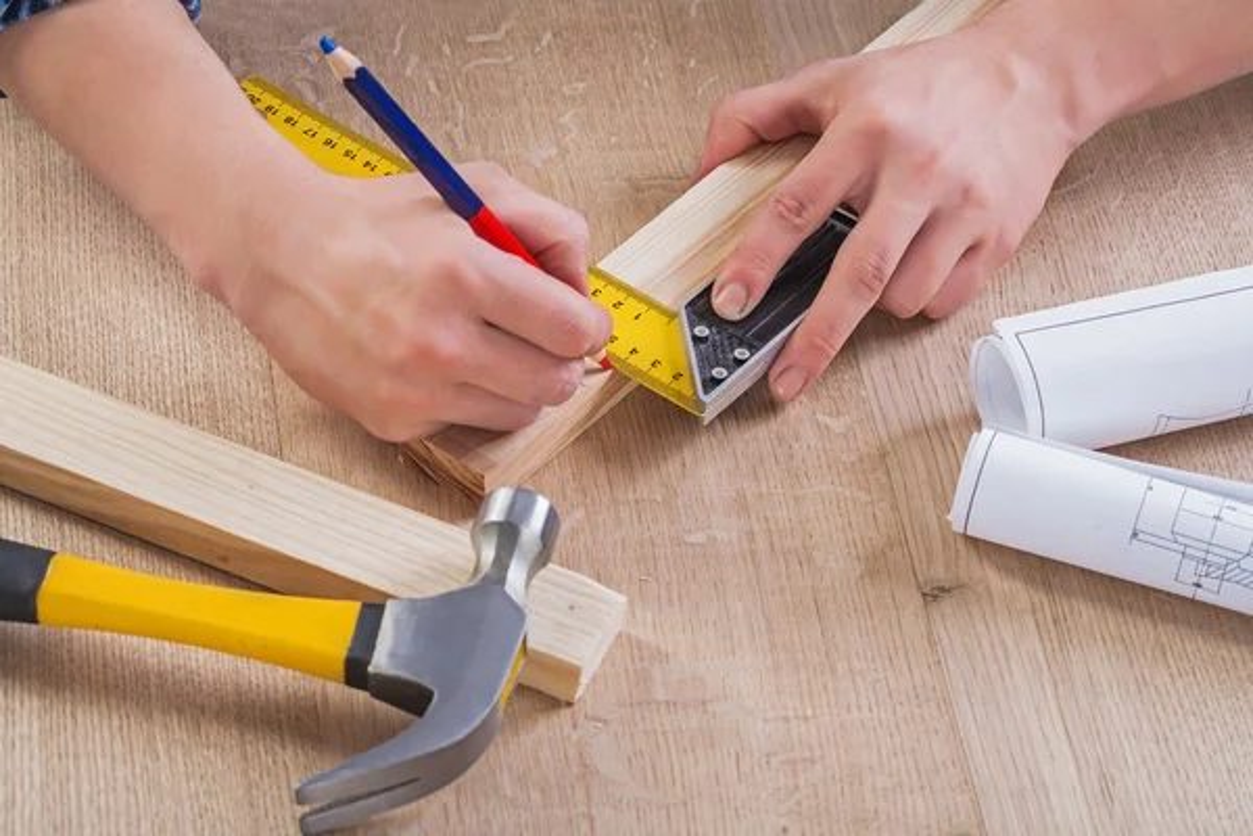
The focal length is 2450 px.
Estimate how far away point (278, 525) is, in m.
0.923
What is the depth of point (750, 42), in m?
1.132
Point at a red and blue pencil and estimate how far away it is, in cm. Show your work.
Position in the image: (422, 155)
Edge pixels: (322, 38), (606, 364)
Size in the image = sqrt((606 - 322)^2 + (364 - 38)^2) = 432 px
Physical size: about 15.5 cm
Depth = focal length * physical size / size in the image = 2450 * 15.5 / 432 = 87.9 cm
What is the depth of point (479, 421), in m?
0.938
